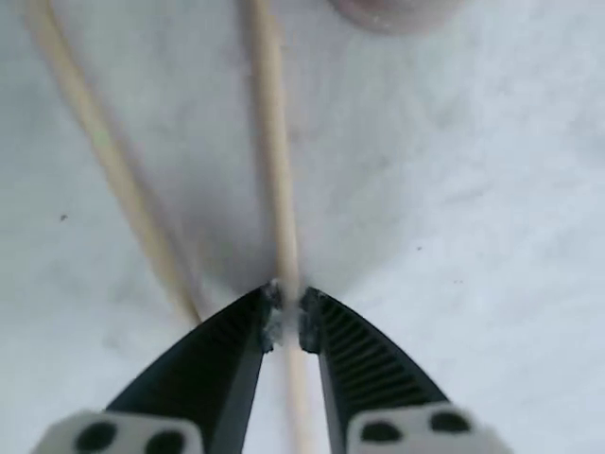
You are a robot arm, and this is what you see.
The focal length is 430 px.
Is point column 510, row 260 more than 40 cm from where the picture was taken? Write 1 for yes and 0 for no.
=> 0
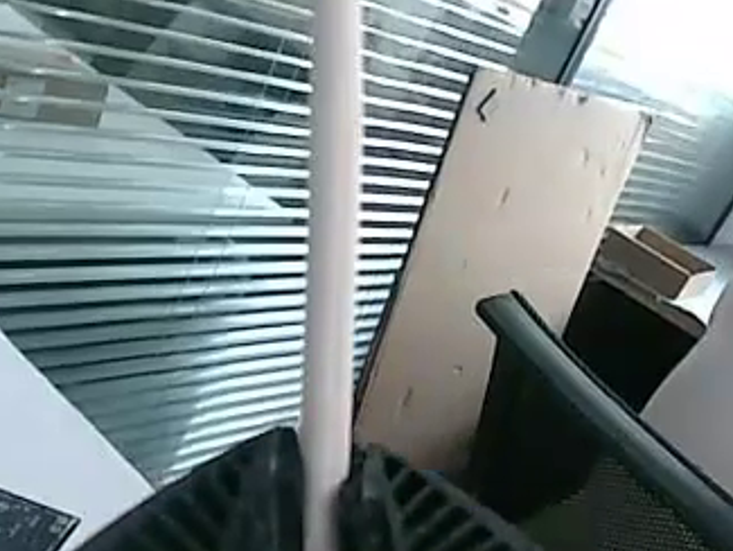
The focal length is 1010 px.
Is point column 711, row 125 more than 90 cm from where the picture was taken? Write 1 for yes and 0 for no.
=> 1
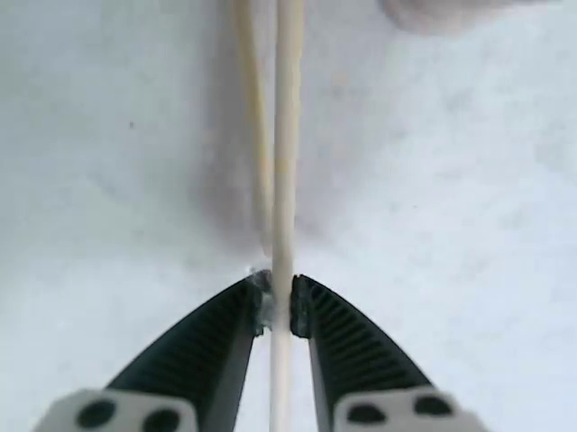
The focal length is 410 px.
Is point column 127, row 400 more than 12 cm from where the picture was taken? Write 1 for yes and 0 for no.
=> 0
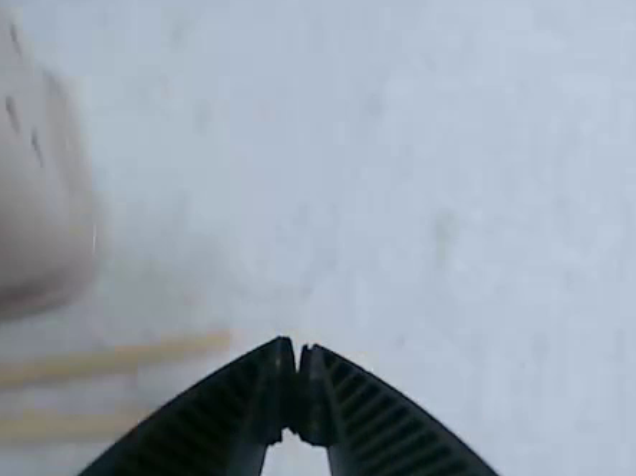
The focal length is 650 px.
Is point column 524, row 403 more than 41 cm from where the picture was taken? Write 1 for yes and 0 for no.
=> 0
